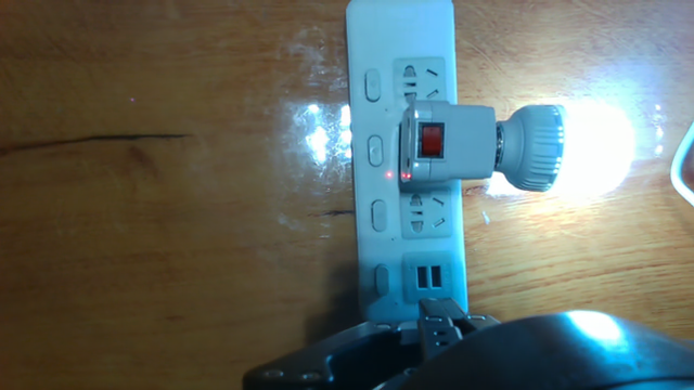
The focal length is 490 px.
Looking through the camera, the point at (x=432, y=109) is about 26 centimeters away.
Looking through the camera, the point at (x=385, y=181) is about 32 centimeters away.
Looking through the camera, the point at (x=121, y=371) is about 34 centimeters away.
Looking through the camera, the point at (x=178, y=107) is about 34 centimeters away.
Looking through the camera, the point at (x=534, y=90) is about 35 centimeters away.
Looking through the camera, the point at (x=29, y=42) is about 34 centimeters away.
